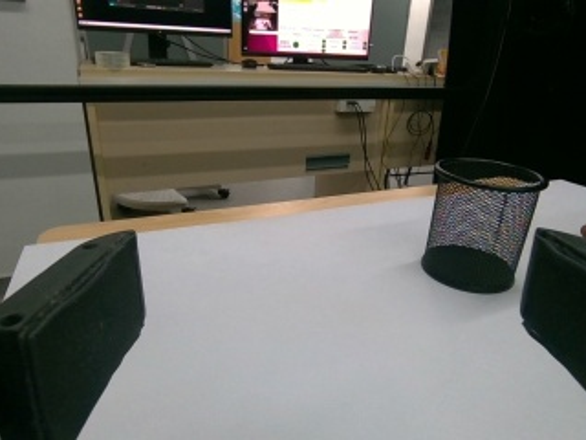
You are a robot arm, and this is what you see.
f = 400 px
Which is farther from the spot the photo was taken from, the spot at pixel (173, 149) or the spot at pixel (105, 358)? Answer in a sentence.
The spot at pixel (173, 149) sits farther back.
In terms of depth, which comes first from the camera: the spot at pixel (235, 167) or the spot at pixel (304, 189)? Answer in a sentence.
The spot at pixel (235, 167) is in front.
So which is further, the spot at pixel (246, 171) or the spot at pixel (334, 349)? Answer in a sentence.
The spot at pixel (246, 171) is the more distant one.
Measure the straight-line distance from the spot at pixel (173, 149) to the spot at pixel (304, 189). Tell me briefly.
Somewhere around 3.7 feet.
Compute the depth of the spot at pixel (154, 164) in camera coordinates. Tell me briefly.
About 4.6 feet from the camera.
